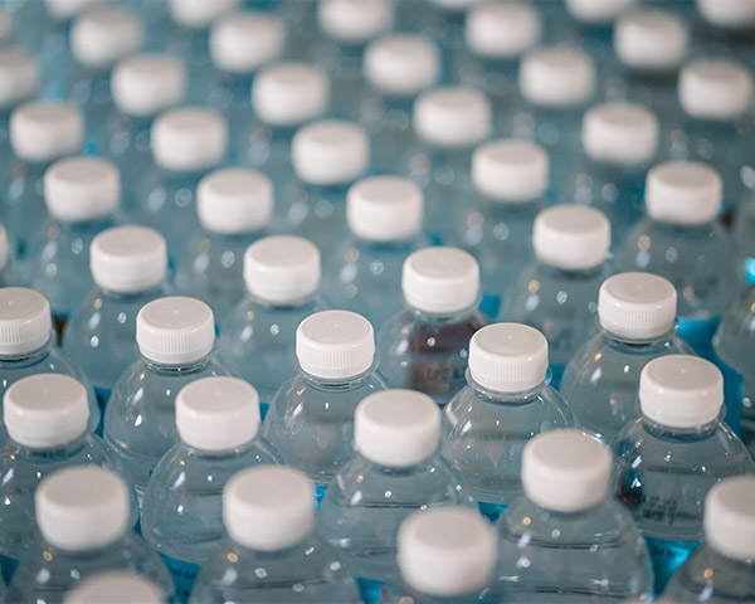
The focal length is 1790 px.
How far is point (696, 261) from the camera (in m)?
0.769
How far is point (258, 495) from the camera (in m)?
0.566
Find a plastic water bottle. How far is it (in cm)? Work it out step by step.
Position in the image: (675, 456)
Opposite edges: (657, 592), (687, 357)
Apparent size = √((687 - 657)² + (592 - 357)²) = 237 px
Real size ≈ 8.4 cm
Distance = focal length · real size / apparent size = 1790 · 8.4 / 237 = 63.4 cm
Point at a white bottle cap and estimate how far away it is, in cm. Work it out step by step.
Position in the image: (447, 551)
Opposite edges: (398, 546), (497, 556)
Apparent size = √((497 - 398)² + (556 - 546)²) = 100 px
Real size ≈ 3.1 cm
Distance = focal length · real size / apparent size = 1790 · 3.1 / 100 = 55.5 cm
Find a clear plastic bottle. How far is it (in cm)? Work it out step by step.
Position in the image: (500, 412)
Opposite edges: (482, 512), (517, 324)
Apparent size = √((517 - 482)² + (512 - 324)²) = 191 px
Real size ≈ 7.0 cm
Distance = focal length · real size / apparent size = 1790 · 7.0 / 191 = 65.6 cm
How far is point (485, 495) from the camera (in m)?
0.659
